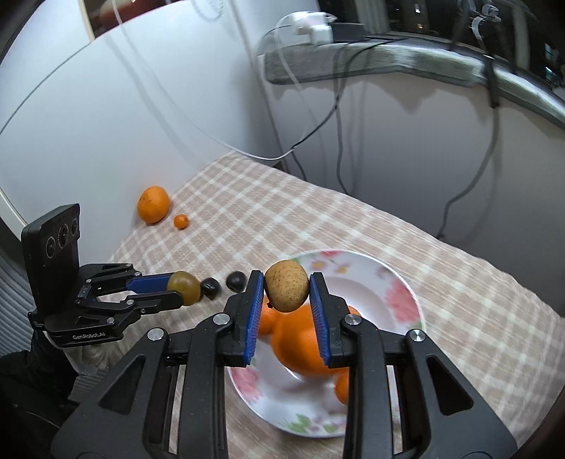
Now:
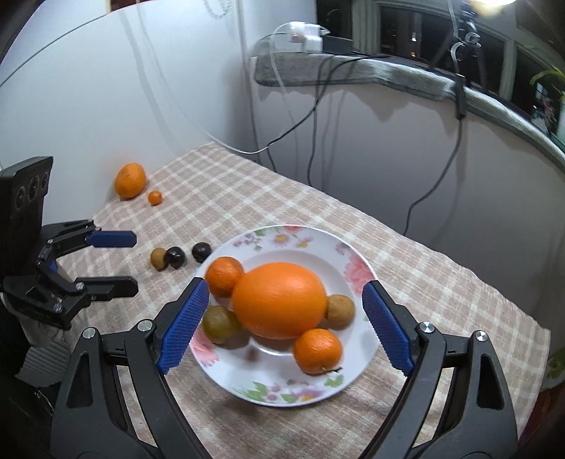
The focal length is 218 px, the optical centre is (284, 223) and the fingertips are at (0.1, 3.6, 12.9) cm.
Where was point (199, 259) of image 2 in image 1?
[234, 289]
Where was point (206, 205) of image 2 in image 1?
[234, 226]
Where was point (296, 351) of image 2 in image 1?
[336, 383]
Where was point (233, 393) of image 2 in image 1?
[277, 426]
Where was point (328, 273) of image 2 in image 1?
[368, 298]
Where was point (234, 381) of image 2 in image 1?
[277, 415]
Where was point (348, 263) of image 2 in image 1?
[389, 288]
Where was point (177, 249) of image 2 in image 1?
[211, 280]
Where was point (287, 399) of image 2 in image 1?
[329, 430]
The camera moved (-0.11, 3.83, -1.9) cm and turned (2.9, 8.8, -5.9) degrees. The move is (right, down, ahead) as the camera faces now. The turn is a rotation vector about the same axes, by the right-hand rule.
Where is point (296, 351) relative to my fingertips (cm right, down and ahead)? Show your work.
In image 1: (336, 383)
Lens distortion: too large to triangulate
Depth by eye ≈ 13.9 cm
Right of the camera ≈ 0.9 cm
Down from the camera ≈ 9.4 cm
Offset = (right, down, depth) - fingertips = (0.9, 9.4, 13.9) - (0.1, 3.6, 12.9) = (0.8, 5.8, 1.0) cm
If I closed now, would that point be between the fingertips? no
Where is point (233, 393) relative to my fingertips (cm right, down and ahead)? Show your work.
In image 1: (277, 426)
Lens distortion: too large to triangulate
Depth by eye ≈ 12.2 cm
Right of the camera ≈ -3.8 cm
Down from the camera ≈ 12.7 cm
Offset = (right, down, depth) - fingertips = (-3.8, 12.7, 12.2) - (0.1, 3.6, 12.9) = (-3.9, 9.1, -0.7) cm
If I closed now, would that point be between the fingertips? no
